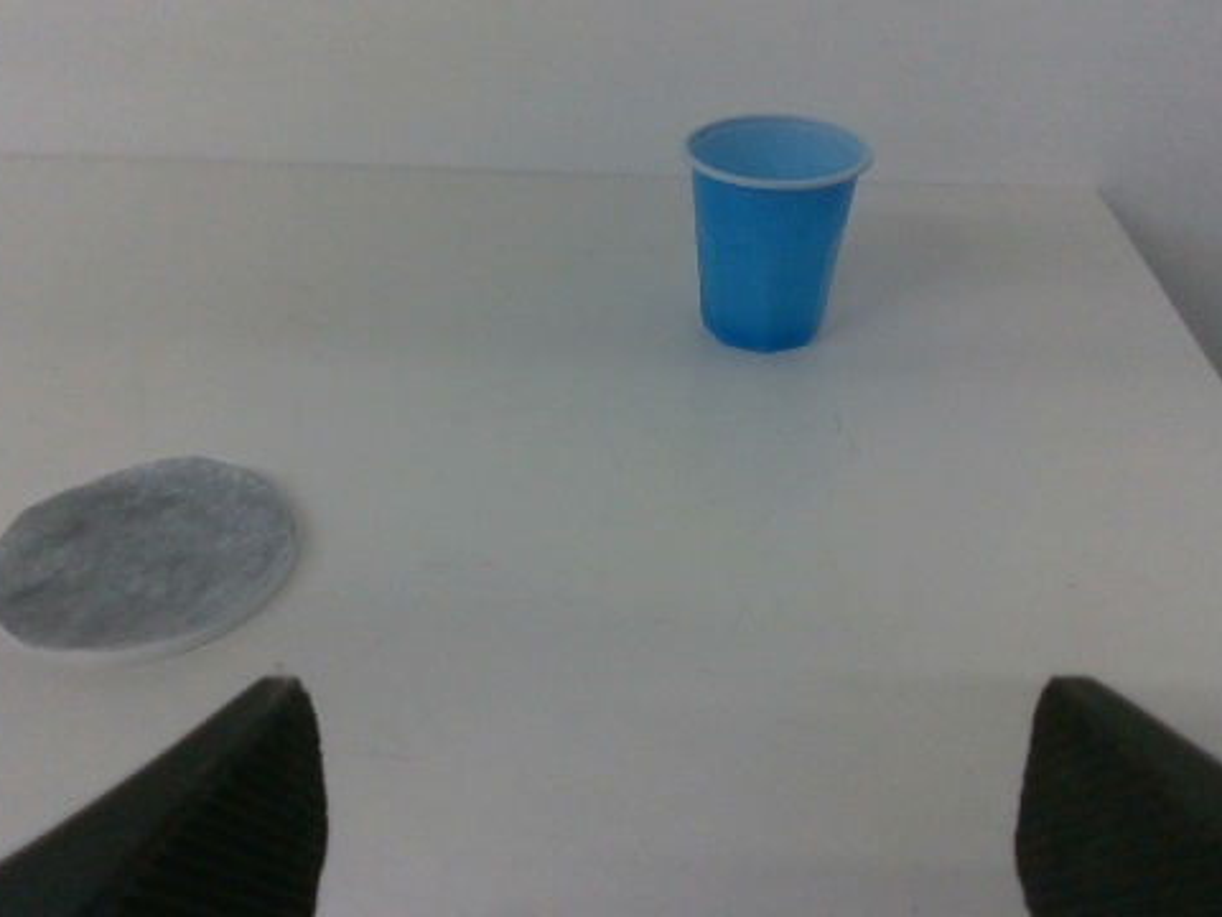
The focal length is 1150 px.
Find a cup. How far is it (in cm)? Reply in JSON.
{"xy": [770, 233], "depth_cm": 42.4}
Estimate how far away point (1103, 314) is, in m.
0.496
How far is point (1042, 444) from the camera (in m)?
0.412
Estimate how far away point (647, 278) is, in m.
0.522
